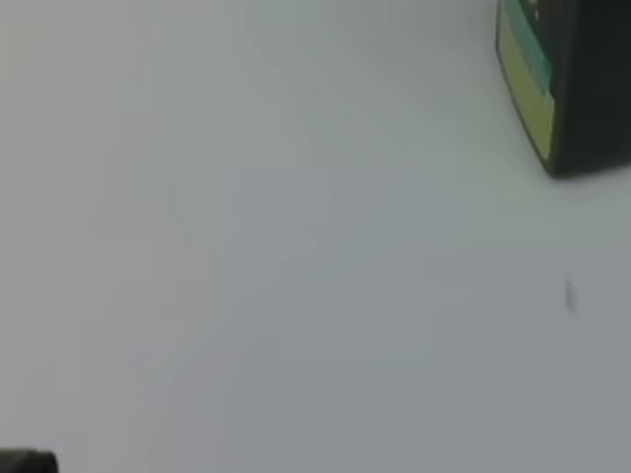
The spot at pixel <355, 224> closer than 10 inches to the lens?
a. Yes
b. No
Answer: b
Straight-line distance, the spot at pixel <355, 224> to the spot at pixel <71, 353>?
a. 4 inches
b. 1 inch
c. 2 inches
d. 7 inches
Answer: a
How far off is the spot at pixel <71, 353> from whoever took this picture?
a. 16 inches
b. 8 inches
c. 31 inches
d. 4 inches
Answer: a
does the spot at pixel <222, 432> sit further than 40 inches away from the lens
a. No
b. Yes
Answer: a
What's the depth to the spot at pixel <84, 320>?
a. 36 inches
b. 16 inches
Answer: b
